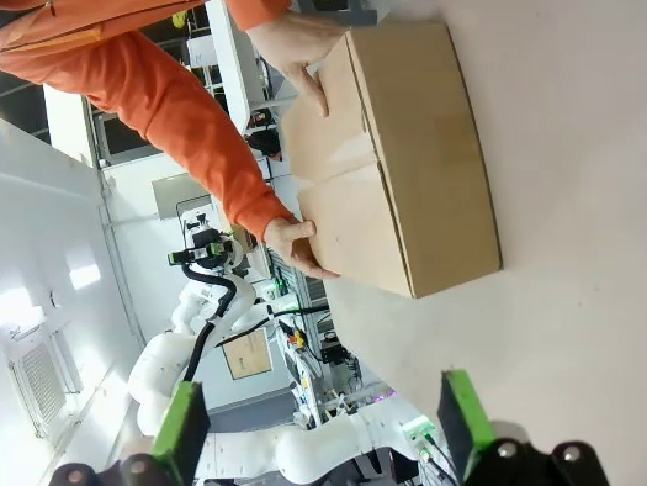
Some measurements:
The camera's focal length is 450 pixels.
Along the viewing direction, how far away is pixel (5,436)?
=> 191.9 cm
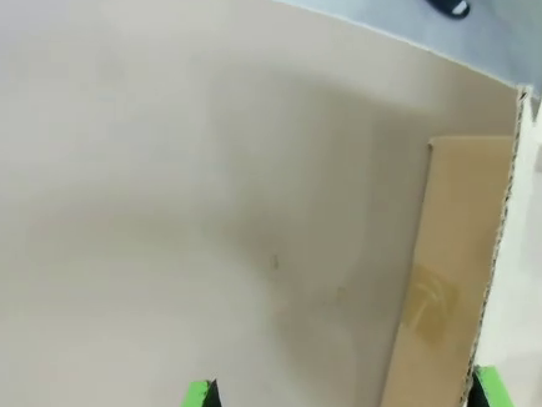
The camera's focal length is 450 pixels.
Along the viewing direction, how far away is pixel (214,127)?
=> 28.0 cm
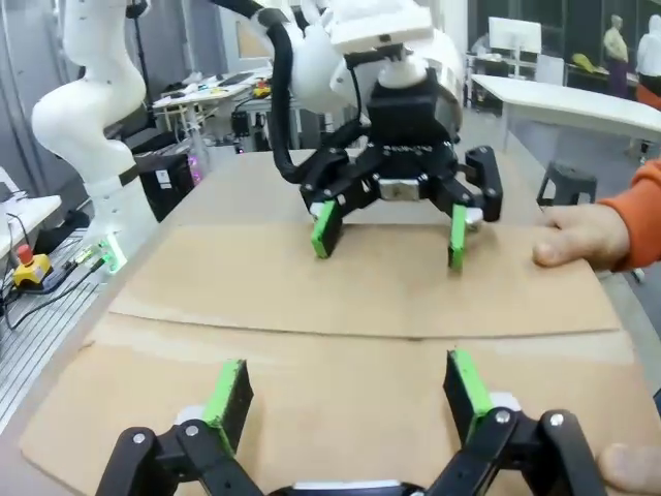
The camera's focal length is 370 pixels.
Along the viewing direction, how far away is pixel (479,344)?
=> 18.4 cm
